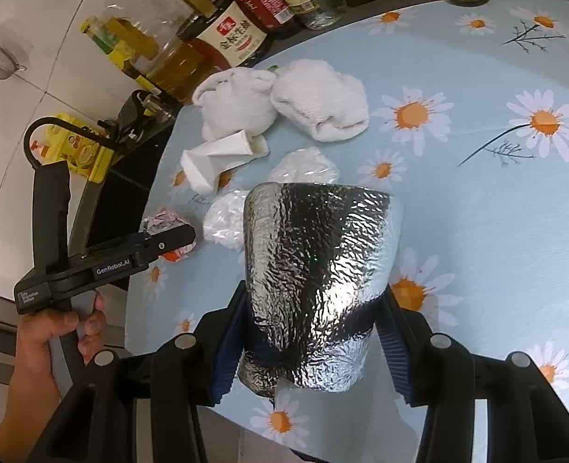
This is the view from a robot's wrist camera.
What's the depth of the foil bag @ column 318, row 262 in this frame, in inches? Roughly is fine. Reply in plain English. Looks like 4 inches.
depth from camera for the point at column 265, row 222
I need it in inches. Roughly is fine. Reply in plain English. That's 4 inches.
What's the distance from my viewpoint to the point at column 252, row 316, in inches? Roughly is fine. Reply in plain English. 4 inches from the camera.
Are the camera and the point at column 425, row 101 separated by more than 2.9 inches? yes
